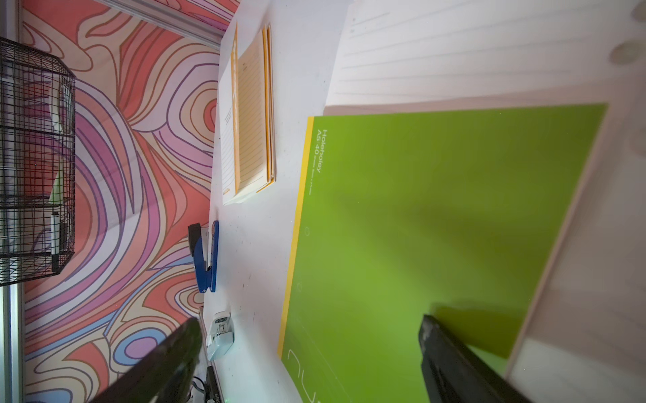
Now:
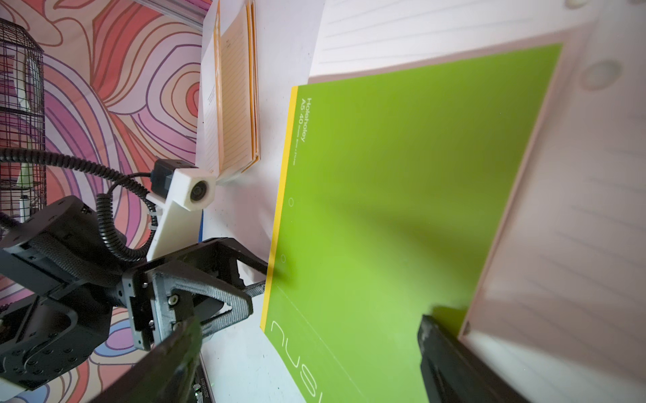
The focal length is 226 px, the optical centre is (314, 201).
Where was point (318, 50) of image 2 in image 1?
[334, 81]
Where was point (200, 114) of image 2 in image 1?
[217, 130]
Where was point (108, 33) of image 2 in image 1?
[133, 57]
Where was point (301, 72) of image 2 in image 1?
[318, 100]
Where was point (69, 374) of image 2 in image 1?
[90, 380]
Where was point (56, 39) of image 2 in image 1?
[87, 64]
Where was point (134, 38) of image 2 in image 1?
[156, 60]
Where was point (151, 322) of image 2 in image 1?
hidden
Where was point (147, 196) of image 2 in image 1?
moved
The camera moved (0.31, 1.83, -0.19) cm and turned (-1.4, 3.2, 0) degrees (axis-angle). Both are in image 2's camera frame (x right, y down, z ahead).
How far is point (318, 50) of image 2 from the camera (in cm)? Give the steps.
Match in image 1: (334, 81)
Lens distortion: small, but non-square pixels can throw off triangulation
Depth ≈ 18.0 cm
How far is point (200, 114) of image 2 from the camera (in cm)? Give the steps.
Match in image 1: (217, 130)
Lens distortion: small
Corrected for the turn = (217, 130) rotated by (1.4, -3.2, 0) degrees = (201, 122)
Parallax in y = 122 - 114 = 8 px, too small to triangulate
Depth ≈ 56.0 cm
